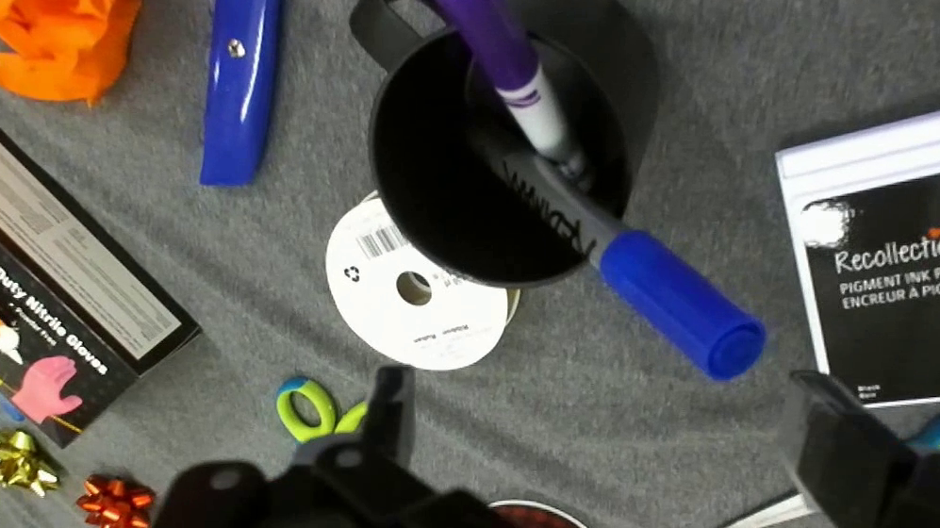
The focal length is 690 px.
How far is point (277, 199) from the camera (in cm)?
38.0
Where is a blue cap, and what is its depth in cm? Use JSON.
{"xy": [674, 299], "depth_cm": 15.8}
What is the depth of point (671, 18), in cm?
25.8
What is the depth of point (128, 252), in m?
0.44
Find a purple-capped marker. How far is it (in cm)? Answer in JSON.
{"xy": [490, 35], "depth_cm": 16.1}
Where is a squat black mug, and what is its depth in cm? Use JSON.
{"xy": [430, 157], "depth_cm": 24.5}
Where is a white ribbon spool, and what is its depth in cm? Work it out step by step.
Position in the image: (382, 288)
Edge pixels: (329, 239), (491, 350)
Span in the image = √((491 − 329)² + (350 − 239)²) = 196 px
Actual span ≈ 10.2 cm
Distance = focal length × actual span ÷ span in the image = 690 × 10.2 ÷ 196 = 35.9 cm
